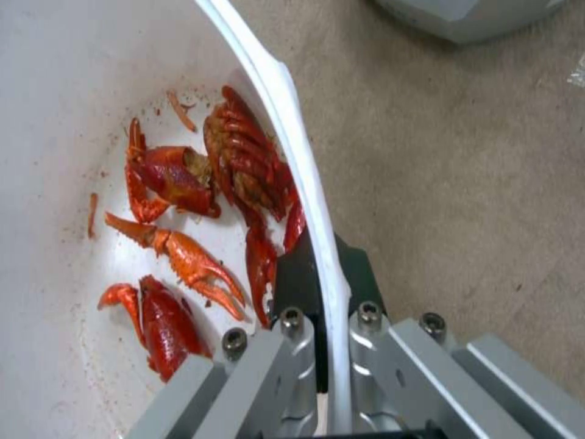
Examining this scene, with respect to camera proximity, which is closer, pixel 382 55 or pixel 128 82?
pixel 128 82

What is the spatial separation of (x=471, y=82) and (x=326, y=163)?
0.332 m

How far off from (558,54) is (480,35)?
0.142 metres

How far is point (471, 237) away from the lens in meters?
0.625

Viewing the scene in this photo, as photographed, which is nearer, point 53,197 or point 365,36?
point 53,197

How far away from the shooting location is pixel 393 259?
0.688 metres

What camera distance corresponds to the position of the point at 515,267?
0.599 meters

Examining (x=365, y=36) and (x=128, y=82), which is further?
(x=365, y=36)

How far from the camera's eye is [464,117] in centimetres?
62.0

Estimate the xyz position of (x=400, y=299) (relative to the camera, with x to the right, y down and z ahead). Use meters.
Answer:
(0.251, 0.137, 0.689)

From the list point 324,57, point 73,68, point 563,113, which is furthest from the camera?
point 324,57

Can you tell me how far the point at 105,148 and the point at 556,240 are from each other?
740mm

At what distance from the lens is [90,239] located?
21.1cm

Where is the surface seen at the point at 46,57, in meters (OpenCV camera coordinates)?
(-0.141, -0.071, 0.170)

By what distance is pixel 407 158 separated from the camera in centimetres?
66.7

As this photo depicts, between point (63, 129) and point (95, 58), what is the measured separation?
0.140ft

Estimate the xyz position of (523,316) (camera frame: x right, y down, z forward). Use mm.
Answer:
(470, 145, 601)

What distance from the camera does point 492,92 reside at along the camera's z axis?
597 millimetres

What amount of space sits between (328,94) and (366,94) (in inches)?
3.61

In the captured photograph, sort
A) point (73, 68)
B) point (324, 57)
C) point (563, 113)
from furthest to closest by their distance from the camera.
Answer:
1. point (324, 57)
2. point (563, 113)
3. point (73, 68)

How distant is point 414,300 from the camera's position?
0.677 metres

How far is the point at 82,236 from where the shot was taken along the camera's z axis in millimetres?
210

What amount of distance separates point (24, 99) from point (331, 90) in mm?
636
